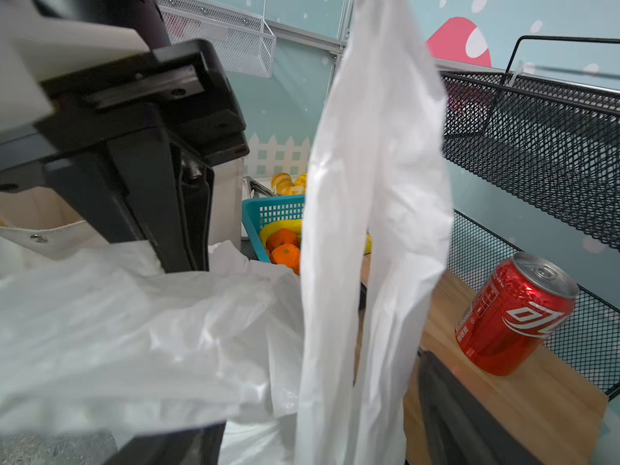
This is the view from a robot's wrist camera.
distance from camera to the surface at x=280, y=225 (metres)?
0.60 m.
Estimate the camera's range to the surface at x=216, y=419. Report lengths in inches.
3 in.
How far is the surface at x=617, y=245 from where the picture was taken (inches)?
7 in.
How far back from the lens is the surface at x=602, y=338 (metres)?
0.30 m.
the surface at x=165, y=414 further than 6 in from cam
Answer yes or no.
No.
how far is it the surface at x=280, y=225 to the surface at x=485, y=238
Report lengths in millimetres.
406 mm.
